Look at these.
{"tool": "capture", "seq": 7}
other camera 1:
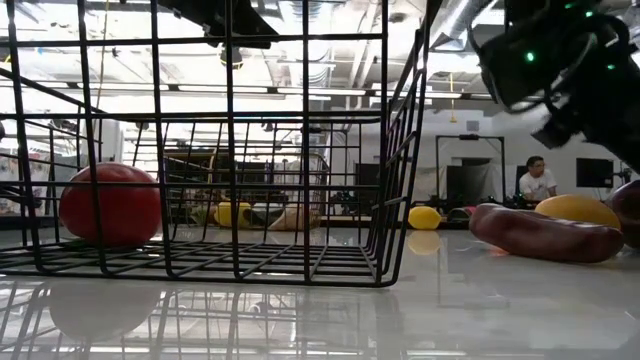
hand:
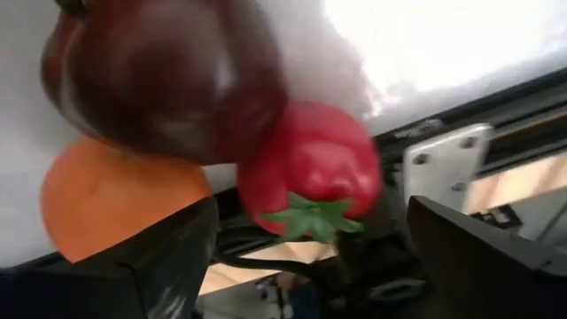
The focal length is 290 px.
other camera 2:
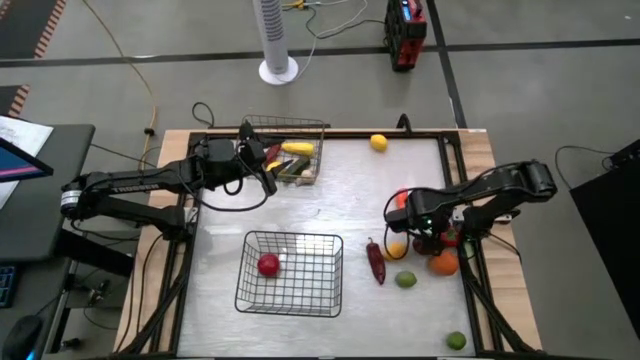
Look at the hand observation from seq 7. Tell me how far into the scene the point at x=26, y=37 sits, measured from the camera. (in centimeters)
11.5 centimeters

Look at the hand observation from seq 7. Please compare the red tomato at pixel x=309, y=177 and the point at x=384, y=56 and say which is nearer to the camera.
the red tomato at pixel x=309, y=177

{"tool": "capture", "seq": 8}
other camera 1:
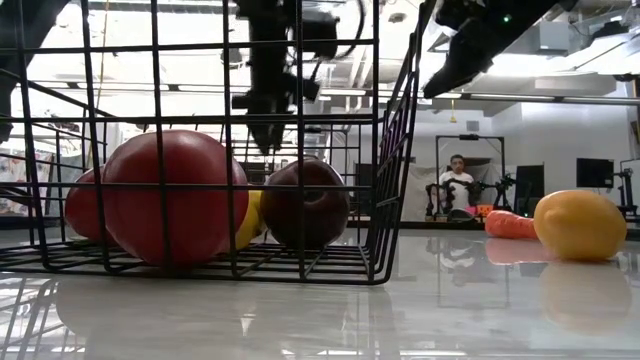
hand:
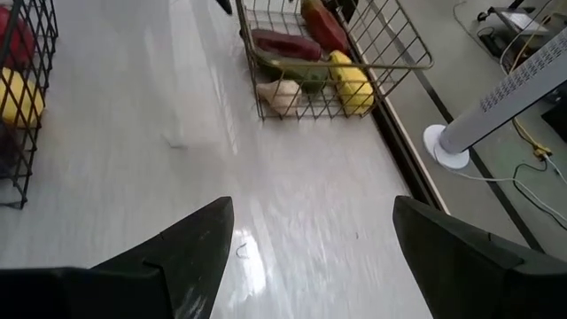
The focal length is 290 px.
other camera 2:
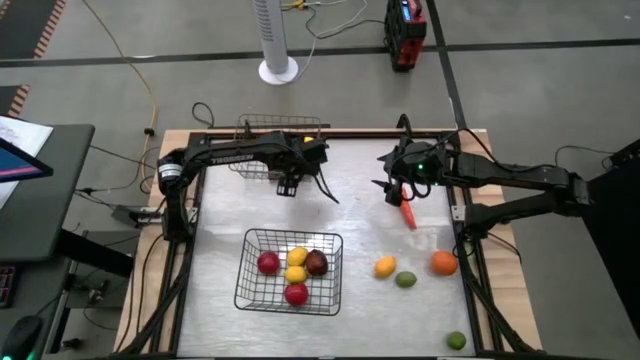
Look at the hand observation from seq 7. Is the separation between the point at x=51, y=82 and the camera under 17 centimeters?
yep

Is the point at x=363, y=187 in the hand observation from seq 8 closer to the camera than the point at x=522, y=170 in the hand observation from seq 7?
nope

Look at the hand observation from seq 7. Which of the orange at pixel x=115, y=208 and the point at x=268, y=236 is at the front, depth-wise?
the orange at pixel x=115, y=208

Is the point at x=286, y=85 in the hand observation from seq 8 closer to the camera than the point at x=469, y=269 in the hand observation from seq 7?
nope

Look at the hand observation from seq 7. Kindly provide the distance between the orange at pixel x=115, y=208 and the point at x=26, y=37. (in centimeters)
7.8 centimeters

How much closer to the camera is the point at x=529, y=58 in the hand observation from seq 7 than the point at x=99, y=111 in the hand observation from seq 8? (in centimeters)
18.1 centimeters

